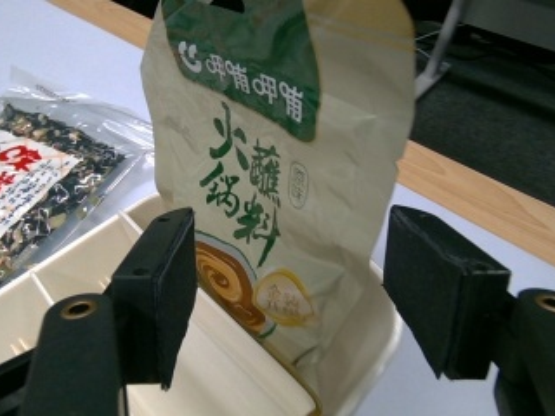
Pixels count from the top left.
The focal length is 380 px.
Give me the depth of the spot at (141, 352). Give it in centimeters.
6.9 centimeters or so.
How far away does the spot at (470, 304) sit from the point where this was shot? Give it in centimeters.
Roughly 7.1 centimeters.
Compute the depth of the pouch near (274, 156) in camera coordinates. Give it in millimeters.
About 129 millimeters from the camera.
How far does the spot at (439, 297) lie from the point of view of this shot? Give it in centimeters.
Maybe 7.7 centimeters.
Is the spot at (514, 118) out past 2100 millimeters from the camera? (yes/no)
No
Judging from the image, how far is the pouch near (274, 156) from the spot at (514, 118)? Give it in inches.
approx 64.0 inches
